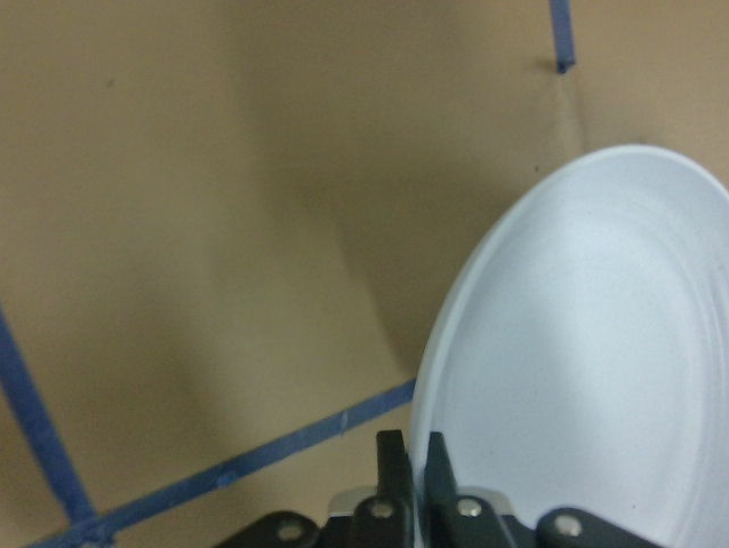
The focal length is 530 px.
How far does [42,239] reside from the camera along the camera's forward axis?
0.18 metres

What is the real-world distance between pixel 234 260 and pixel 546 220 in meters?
0.12

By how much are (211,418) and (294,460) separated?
41 millimetres

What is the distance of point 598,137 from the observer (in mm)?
245

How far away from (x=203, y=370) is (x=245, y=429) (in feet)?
0.10

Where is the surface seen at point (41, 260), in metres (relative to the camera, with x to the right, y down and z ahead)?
(-0.113, -0.005, 0.186)

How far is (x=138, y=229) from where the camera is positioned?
19.3 cm

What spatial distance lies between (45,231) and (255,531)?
136 mm

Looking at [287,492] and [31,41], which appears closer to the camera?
[31,41]

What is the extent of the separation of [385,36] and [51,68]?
11.9 centimetres

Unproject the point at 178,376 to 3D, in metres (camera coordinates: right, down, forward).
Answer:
(-0.073, 0.040, 0.208)

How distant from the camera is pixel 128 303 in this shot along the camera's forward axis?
19.7cm

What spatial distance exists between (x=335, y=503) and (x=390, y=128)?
0.482ft

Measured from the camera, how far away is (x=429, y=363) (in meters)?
0.15

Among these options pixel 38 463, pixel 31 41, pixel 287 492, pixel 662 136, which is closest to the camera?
pixel 31 41

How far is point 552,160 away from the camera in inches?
9.44

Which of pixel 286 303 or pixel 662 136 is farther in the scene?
pixel 662 136

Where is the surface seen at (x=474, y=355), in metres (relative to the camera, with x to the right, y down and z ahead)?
(0.037, 0.027, 0.176)

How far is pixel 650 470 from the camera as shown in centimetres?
21.9

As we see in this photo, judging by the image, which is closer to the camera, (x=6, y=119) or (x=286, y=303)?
(x=6, y=119)

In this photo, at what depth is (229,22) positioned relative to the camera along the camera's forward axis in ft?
0.62

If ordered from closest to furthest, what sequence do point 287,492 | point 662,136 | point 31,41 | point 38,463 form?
point 31,41 < point 38,463 < point 287,492 < point 662,136

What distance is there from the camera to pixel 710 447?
0.23m
